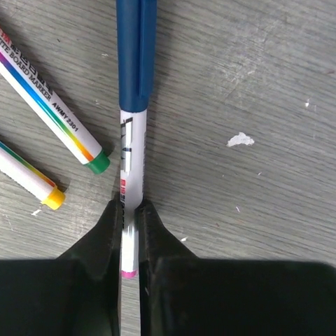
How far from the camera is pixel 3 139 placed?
12.6cm

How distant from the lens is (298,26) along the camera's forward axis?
0.10m

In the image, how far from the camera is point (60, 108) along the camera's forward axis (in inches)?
4.34

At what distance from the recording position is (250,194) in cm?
14.4

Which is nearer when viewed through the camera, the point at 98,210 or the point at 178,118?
the point at 178,118

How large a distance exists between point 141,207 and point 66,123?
0.161 feet

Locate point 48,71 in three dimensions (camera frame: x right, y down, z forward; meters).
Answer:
(-0.045, -0.037, 0.110)

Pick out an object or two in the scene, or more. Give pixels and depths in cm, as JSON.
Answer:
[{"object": "blue-capped pen", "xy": [136, 49], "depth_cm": 9.4}]

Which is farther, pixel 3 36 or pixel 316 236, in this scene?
pixel 316 236

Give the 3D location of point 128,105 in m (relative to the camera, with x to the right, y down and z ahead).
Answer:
(-0.014, -0.022, 0.106)

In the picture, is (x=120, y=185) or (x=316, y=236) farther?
(x=316, y=236)

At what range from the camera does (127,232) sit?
100mm

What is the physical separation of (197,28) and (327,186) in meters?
0.09

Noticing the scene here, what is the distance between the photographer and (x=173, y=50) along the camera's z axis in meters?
0.11

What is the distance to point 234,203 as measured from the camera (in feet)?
0.48

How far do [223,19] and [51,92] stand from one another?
65mm

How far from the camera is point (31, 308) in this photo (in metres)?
0.03
